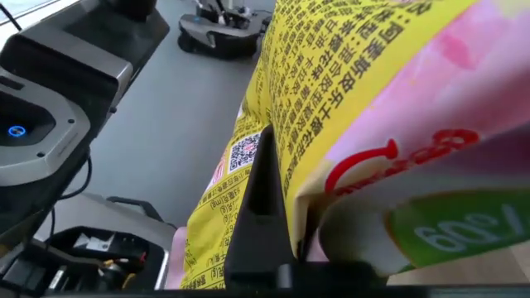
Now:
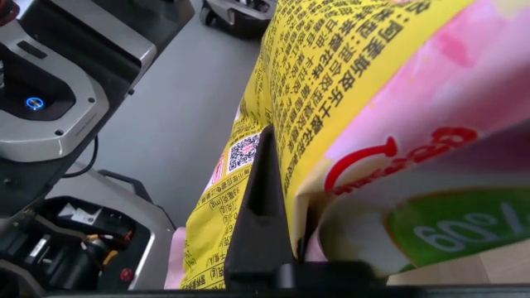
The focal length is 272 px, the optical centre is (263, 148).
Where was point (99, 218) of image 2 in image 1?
[113, 244]
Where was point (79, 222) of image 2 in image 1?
[94, 250]
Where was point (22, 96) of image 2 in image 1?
[5, 127]
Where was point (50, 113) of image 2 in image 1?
[31, 138]
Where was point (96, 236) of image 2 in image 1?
[112, 261]
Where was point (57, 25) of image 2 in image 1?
[33, 58]
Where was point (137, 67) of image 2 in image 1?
[115, 85]
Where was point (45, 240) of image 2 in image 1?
[62, 271]
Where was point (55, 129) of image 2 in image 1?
[37, 151]
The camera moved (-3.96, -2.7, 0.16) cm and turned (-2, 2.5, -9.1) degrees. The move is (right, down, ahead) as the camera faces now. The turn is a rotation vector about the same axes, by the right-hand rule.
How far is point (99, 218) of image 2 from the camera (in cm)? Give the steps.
Match in image 1: (113, 244)
Lens distortion: small
Corrected for the turn = (113, 244) rotated by (2, -2.5, 9.1) degrees = (86, 210)
Shift in x = 86 − 99 = -13 px
Pixels from centre = 86 − 263 = -177 px
Depth = (focal length × move right − pixels from centre × move ahead) ÷ shift = (272 × (-3.96) − (-177) × 0.16) ÷ (-13) = (-1077.12 − (-28.32)) ÷ (-13) = -1048.8 ÷ (-13) = 80.7 cm
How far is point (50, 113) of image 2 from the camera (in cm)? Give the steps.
Match in image 1: (31, 138)
Lens distortion: small
Corrected for the turn = (31, 138) rotated by (2, -2.5, 9.1) degrees = (14, 89)
Shift in x = 14 − 50 = -36 px
Pixels from centre = 14 − 263 = -249 px
Depth = (focal length × move right − pixels from centre × move ahead) ÷ shift = (272 × (-3.96) − (-249) × 0.16) ÷ (-36) = (-1077.12 − (-39.84)) ÷ (-36) = -1037.28 ÷ (-36) = 28.8 cm
